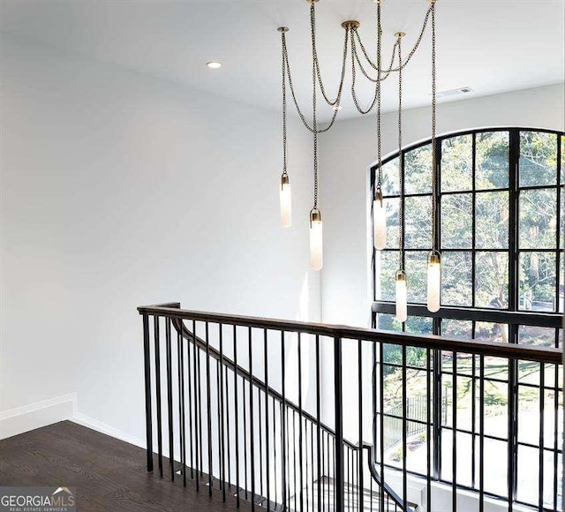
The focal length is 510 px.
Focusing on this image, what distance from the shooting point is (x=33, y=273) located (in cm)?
334

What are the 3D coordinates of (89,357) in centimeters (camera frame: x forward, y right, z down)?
(370, -141, 74)

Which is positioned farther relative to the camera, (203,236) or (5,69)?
(203,236)

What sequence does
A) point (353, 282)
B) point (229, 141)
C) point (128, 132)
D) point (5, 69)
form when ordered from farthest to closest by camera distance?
point (353, 282)
point (229, 141)
point (128, 132)
point (5, 69)

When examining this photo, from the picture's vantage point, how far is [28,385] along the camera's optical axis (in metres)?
3.34

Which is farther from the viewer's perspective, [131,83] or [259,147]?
[259,147]

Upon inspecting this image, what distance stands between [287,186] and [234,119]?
2.10 m

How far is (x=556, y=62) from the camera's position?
395cm

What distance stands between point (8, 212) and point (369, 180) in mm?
3838

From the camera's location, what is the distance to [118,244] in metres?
3.88

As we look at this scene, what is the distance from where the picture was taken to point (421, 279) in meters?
5.66

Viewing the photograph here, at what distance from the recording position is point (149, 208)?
13.5 feet

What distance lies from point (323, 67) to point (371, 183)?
209cm

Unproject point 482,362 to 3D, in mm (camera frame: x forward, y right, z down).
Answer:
(1874, 741, 394)

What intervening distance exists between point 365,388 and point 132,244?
3368mm

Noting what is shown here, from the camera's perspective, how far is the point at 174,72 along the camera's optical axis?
4.04 metres

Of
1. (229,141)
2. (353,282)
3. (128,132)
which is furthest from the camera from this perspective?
(353,282)

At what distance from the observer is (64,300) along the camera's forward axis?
3527 mm

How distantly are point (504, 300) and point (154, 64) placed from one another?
157 inches

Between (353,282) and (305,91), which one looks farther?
(353,282)

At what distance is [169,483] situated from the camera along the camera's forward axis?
272 centimetres

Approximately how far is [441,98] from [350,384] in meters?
3.34

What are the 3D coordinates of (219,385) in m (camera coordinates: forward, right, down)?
(2.58, -0.32, 0.66)
